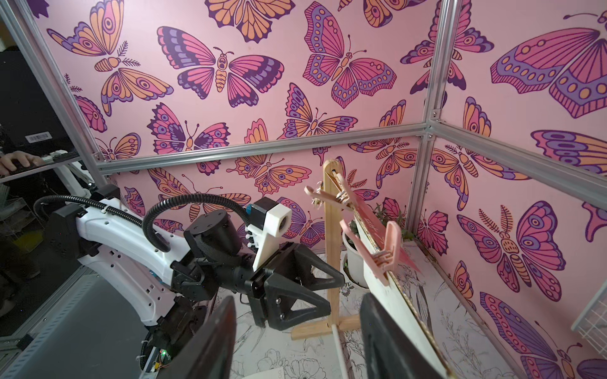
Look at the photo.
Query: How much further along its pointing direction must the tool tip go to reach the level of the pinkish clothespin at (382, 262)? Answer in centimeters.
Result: 6 cm or so.
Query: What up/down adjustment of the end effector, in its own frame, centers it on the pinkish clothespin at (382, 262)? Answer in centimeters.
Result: Shift 4 cm down.
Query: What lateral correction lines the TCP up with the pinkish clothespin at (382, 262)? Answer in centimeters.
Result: My estimate is 6 cm to the right.
